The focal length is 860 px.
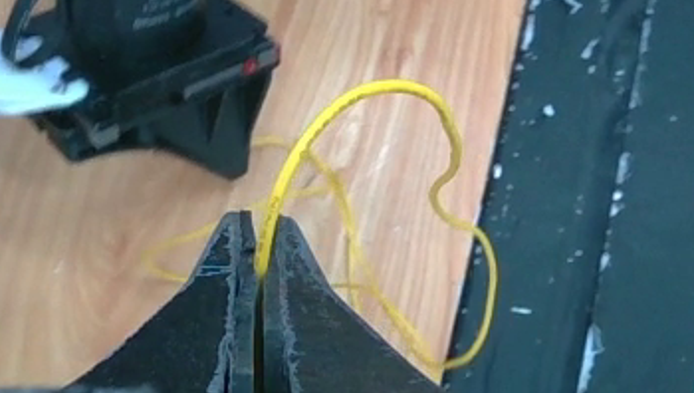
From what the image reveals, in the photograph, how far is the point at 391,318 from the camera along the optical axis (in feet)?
1.436

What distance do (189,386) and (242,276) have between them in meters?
0.035

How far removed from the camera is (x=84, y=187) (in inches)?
17.23

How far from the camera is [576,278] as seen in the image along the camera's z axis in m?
0.445

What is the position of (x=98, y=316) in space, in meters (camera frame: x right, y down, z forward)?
(-0.126, 0.060, 0.426)

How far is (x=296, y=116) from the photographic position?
1.490 feet

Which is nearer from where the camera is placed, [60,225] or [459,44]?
[60,225]

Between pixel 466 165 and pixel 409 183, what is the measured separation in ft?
0.105

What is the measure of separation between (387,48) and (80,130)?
0.195 meters

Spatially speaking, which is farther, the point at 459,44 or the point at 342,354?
the point at 459,44

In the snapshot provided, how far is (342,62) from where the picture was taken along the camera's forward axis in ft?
1.516

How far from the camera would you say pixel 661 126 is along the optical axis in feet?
1.518

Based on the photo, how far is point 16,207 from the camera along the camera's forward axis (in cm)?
43.3

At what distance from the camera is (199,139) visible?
393mm

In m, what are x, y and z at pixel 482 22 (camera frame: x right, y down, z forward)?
(0.073, -0.096, 0.473)

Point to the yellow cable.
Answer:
(381,88)

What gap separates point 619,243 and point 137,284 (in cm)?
24.4

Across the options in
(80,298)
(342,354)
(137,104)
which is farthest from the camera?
(80,298)

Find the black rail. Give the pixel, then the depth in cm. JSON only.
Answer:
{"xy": [599, 145], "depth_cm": 46.0}
